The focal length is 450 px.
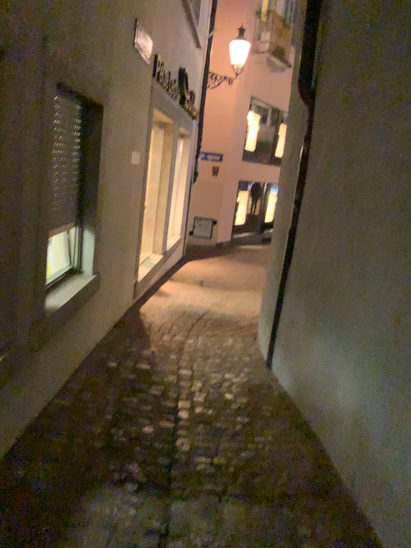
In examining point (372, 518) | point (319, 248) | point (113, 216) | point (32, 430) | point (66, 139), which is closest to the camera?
point (372, 518)

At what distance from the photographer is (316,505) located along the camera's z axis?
6.71ft

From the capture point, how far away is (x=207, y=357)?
3.93 metres

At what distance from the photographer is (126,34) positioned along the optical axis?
3328mm

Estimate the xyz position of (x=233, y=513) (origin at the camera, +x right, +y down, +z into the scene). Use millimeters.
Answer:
(123, 1059, 1954)

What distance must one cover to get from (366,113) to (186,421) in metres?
1.98

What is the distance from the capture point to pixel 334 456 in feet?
7.63

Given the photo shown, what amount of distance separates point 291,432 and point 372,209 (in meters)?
1.40

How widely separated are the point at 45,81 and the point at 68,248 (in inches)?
50.4

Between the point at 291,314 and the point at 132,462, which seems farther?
the point at 291,314

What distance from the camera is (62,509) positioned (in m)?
1.82

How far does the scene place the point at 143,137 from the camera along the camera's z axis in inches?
180

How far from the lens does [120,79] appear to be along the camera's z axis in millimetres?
3311

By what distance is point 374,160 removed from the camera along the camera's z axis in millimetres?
2146

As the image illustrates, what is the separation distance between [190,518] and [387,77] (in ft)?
6.94

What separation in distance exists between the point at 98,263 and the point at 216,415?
1.62 m

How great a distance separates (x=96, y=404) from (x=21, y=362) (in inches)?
32.7

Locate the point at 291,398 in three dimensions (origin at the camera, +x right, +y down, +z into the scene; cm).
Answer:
(60, 90, 313)

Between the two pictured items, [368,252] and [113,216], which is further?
[113,216]

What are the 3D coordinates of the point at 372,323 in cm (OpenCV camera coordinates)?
(76, 25, 205)

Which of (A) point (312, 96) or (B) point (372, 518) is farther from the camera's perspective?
(A) point (312, 96)

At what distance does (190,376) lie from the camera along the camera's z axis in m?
3.44

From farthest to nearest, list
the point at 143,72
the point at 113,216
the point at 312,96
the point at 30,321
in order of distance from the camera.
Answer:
the point at 143,72, the point at 113,216, the point at 312,96, the point at 30,321
